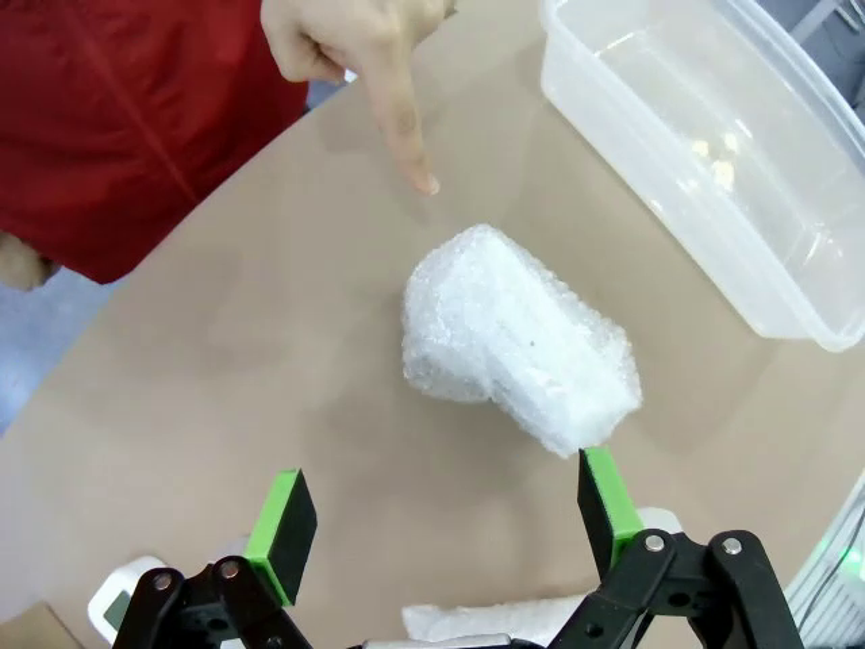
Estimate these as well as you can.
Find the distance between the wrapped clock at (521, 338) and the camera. 262 millimetres
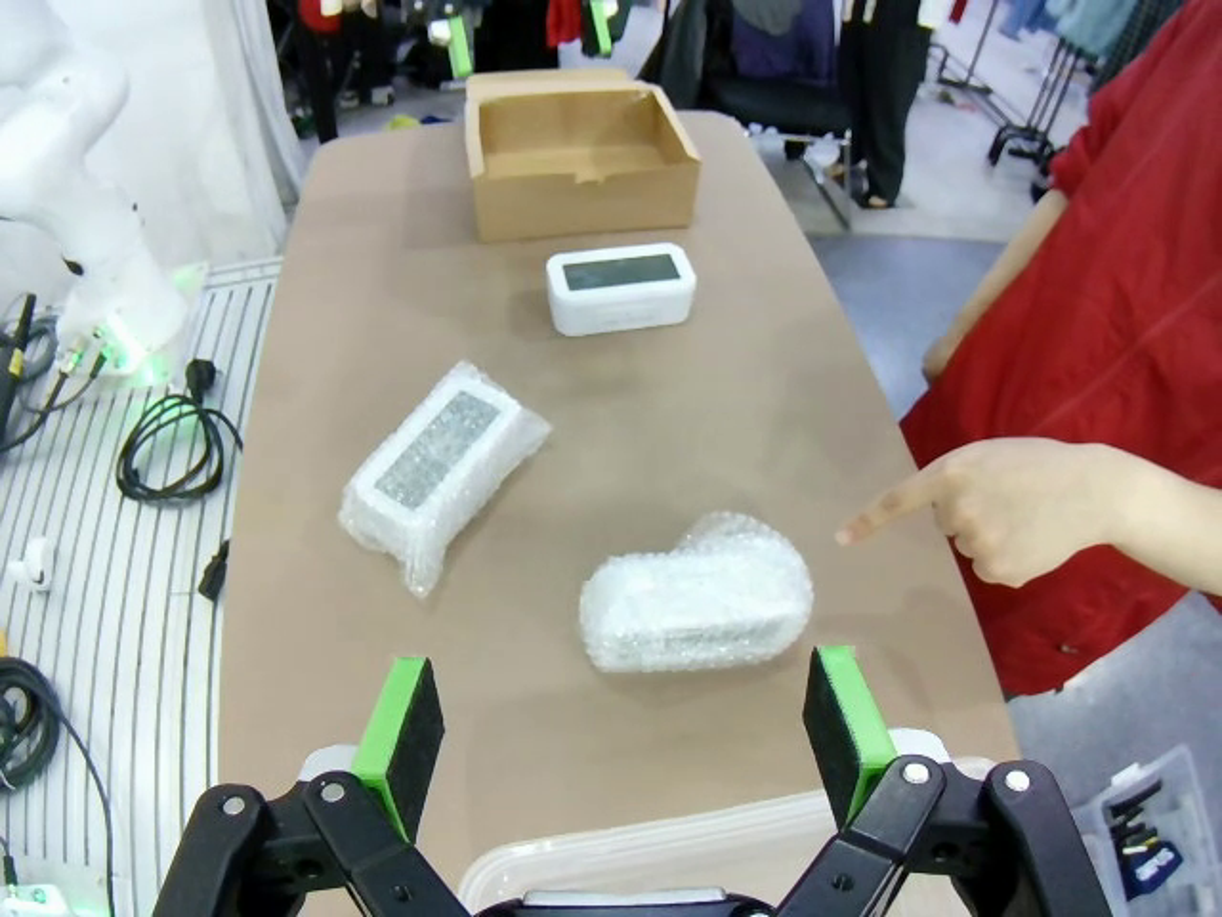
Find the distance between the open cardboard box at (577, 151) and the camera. 827 millimetres
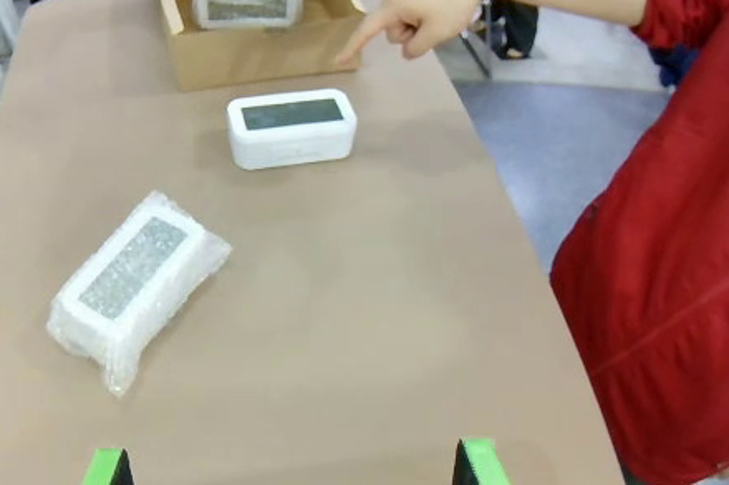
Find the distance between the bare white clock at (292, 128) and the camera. 626 millimetres
